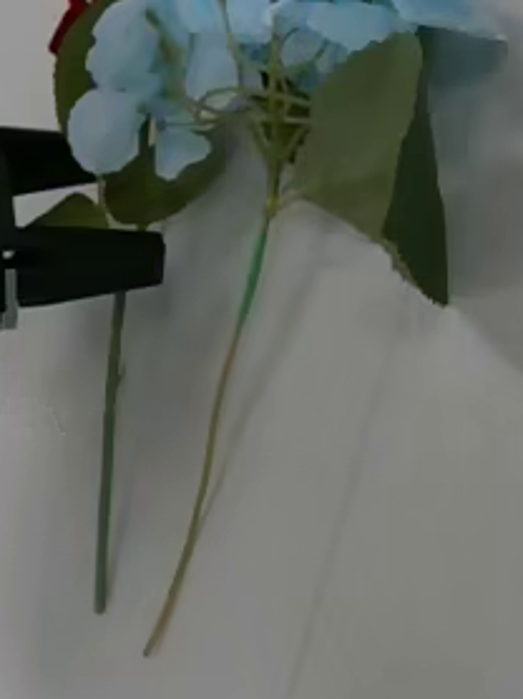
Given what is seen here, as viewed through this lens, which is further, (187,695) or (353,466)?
(187,695)

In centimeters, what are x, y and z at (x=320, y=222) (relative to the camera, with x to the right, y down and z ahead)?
(2.2, -4.9, 39.5)

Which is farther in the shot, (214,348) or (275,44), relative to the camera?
(214,348)

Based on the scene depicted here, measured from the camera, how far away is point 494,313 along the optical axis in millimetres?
333

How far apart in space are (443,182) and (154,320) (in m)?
0.160

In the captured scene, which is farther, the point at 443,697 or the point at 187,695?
the point at 187,695

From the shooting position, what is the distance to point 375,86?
317mm

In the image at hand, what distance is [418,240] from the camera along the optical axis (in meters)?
0.304

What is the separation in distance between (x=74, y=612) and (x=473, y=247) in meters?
0.262

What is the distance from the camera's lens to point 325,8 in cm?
31.9

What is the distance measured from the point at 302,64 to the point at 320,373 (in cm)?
11.2

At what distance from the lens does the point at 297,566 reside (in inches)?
14.72

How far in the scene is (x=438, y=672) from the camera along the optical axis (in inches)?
12.72

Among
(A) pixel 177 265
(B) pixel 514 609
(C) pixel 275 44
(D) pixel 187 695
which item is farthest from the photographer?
(A) pixel 177 265

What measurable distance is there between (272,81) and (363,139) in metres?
0.053

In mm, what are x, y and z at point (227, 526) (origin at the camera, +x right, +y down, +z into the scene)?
(-14, 73, 404)

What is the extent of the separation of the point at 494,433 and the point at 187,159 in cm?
16.6

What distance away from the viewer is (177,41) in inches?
14.38

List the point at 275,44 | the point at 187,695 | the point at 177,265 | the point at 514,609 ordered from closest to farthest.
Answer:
1. the point at 514,609
2. the point at 275,44
3. the point at 187,695
4. the point at 177,265

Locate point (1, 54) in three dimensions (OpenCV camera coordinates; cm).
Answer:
(-16.0, -18.1, 61.2)

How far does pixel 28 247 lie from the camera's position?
1.273 ft

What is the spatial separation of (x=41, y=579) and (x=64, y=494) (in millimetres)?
47

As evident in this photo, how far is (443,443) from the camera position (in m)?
0.338
